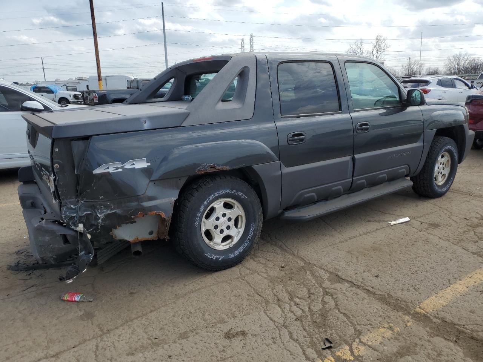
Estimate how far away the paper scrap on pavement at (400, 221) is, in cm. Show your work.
Edge pixels: (389, 224), (409, 218)
Actual size ~ 24.3 cm
Size in pixels = sqrt((409 - 389)**2 + (224 - 218)**2) = 21 px
Focal length ~ 390 px
Distance = focal length * actual size / size in pixels = 390 * 24.3 / 21 = 451.3 cm
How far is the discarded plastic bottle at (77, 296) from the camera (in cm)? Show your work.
Edge pixels: (61, 298), (92, 298)
Actual size ~ 24.4 cm
Size in pixels = 92 - 61 = 31 px
Distance = focal length * actual size / size in pixels = 390 * 24.4 / 31 = 307.0 cm
